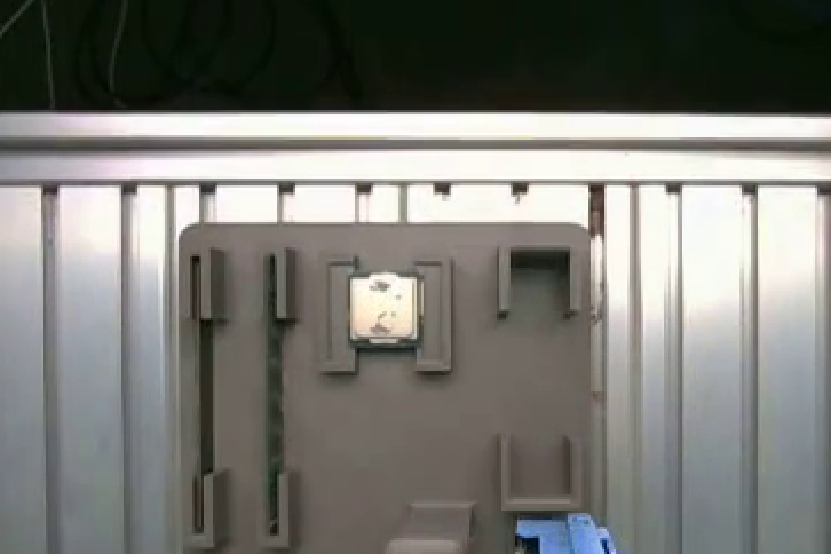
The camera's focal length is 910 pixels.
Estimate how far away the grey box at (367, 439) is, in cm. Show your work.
Real size: about 20.2 cm
Opposite edges: (181, 442), (589, 437)
Size in the image = sqrt((589 - 181)^2 + (442 - 437)^2) = 408 px
Depth = focal length * real size / size in the image = 910 * 20.2 / 408 = 45.1 cm
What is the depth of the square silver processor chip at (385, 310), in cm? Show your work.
Real size: about 3.5 cm
Opposite edges: (385, 273), (385, 344)
Size in the image = 344 - 273 = 71 px
Depth = focal length * real size / size in the image = 910 * 3.5 / 71 = 44.9 cm
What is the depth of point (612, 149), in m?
0.468
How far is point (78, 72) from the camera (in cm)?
127.5
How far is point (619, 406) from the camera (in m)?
0.471
